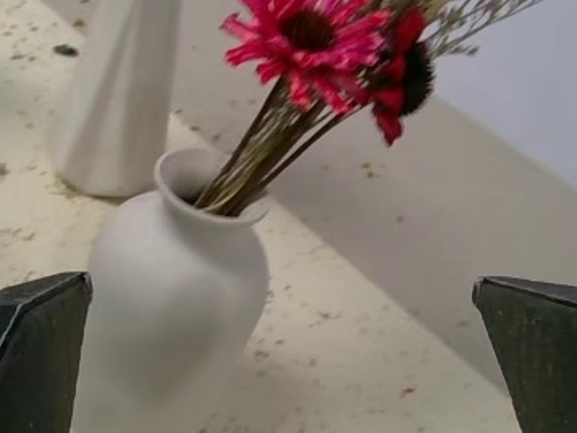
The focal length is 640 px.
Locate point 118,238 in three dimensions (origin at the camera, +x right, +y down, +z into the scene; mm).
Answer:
(-63, 8, 237)

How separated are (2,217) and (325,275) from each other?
0.212 m

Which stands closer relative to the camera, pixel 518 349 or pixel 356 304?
pixel 518 349

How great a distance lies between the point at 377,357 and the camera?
0.398 meters

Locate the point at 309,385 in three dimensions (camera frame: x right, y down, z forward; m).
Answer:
(0.012, 0.095, 0.360)

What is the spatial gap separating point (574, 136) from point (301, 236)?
15.77 inches

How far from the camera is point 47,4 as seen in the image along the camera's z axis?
0.607 m

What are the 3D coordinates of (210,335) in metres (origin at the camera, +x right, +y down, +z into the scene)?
(-0.028, 0.044, 0.233)

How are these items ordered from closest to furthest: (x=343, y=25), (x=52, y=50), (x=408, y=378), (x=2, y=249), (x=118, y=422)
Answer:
(x=343, y=25)
(x=118, y=422)
(x=2, y=249)
(x=408, y=378)
(x=52, y=50)

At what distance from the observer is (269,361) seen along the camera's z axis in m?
0.362

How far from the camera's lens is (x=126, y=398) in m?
0.250

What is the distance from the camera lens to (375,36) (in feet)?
0.636

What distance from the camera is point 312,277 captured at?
1.431 ft

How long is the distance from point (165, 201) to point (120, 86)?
172 mm

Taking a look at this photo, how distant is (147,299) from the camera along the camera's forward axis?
227 mm

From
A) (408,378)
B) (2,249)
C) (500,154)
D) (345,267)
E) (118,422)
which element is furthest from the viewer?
(500,154)

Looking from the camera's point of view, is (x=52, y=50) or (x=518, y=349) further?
(x=52, y=50)

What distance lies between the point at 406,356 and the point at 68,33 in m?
0.414

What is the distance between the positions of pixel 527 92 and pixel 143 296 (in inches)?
24.23

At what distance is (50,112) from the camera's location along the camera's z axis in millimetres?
470

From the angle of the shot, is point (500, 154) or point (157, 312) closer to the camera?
point (157, 312)

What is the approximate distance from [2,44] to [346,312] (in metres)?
0.359

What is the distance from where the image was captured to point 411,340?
423 mm
